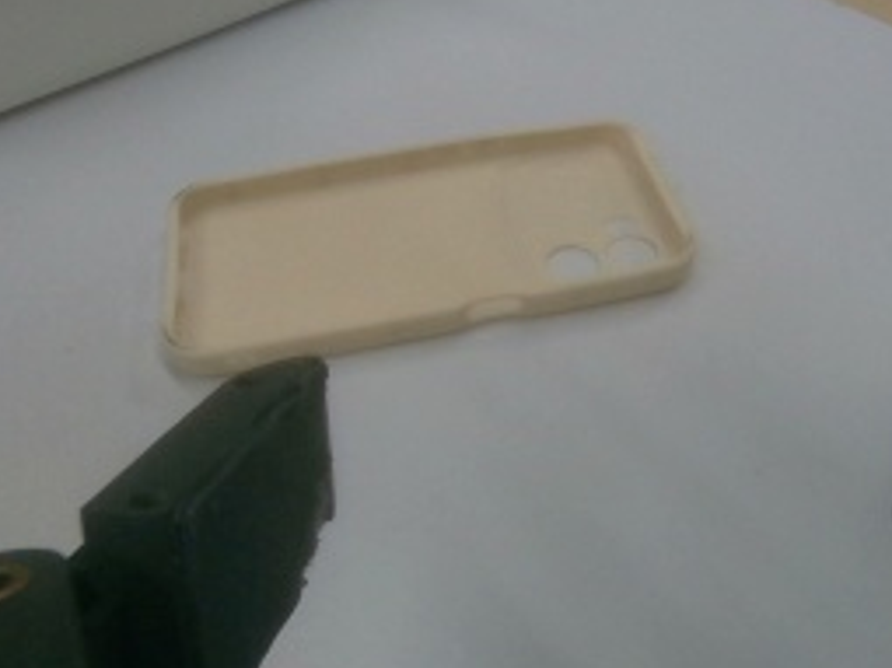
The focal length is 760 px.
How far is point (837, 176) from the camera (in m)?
0.28
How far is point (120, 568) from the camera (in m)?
0.07
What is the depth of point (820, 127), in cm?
30.3
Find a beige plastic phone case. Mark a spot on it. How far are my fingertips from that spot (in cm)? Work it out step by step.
Where the fingertips would meet: at (605, 389), depth ~ 11.2 cm
Beige plastic phone case: at (358, 253), depth ~ 25.6 cm
Ahead = object depth - fingertip depth = 25.6 - 11.2 = 14.4 cm
Right of the fingertips ~ -7.2 cm
Down from the fingertips ~ -3.7 cm
Distance = sqrt(ahead**2 + right**2 + down**2) = sqrt(14.4**2 + (-7.2)**2 + (-3.7)**2) = 16.5 cm
